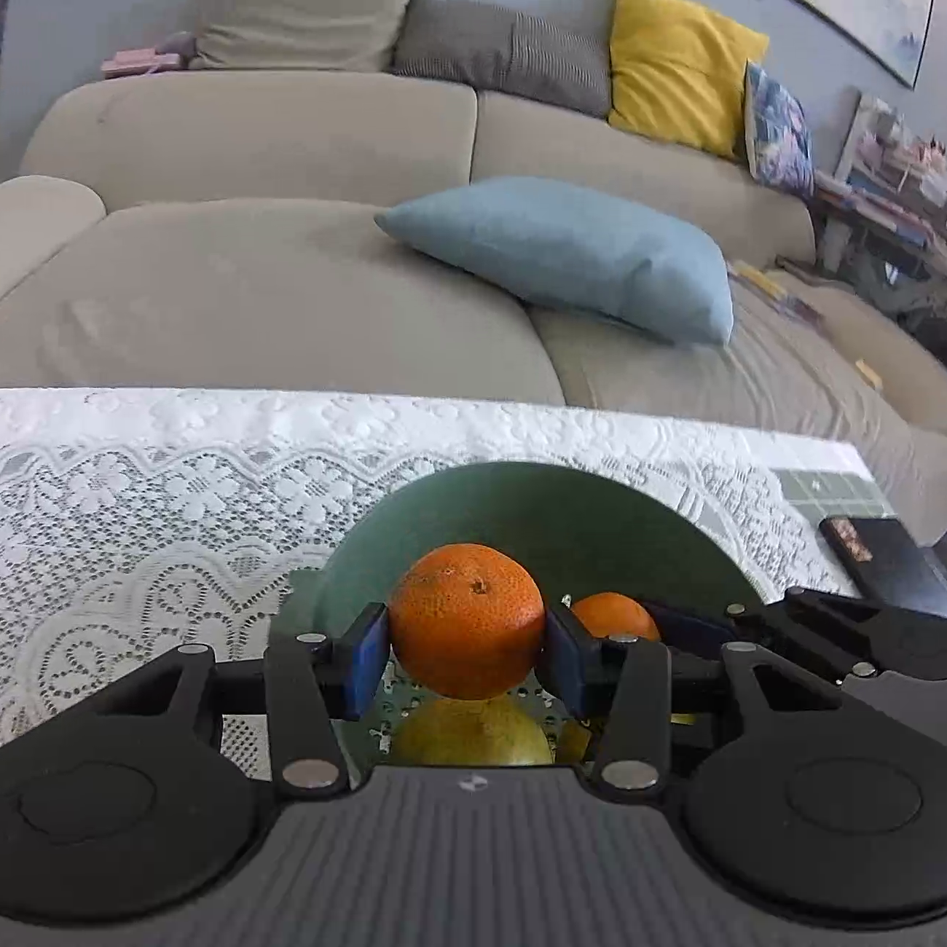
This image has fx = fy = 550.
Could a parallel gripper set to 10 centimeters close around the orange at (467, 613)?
yep
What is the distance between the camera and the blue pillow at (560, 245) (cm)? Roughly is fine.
Around 58 centimeters.
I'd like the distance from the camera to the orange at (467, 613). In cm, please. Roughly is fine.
Close to 14 centimeters.
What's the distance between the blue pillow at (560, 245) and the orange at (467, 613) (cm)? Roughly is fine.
That's roughly 55 centimeters.
